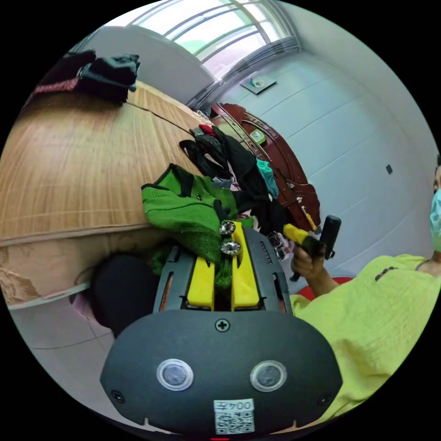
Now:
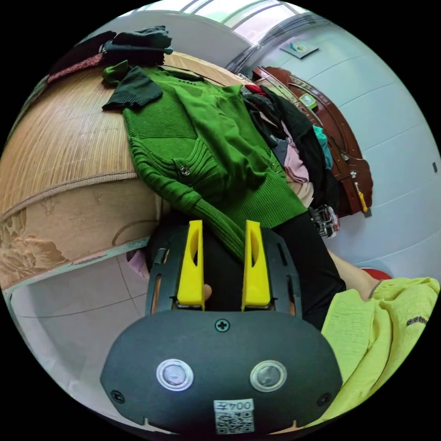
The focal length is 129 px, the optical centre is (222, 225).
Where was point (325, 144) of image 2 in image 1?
[271, 176]
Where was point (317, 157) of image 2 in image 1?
[260, 191]
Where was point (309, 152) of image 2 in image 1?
[252, 189]
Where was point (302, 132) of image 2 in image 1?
[246, 170]
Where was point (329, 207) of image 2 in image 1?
[278, 233]
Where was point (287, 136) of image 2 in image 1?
[232, 175]
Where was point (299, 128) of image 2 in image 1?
[243, 166]
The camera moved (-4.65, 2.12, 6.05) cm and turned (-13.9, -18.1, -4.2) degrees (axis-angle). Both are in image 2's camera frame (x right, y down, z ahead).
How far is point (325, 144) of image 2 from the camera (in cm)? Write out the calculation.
Same point in image 1: (271, 176)
Lens distortion: too large to triangulate
Depth by eye ≈ 82.3 cm
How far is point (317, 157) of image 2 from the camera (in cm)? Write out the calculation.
Same point in image 1: (260, 191)
Lens distortion: too large to triangulate
Depth by eye ≈ 56.3 cm
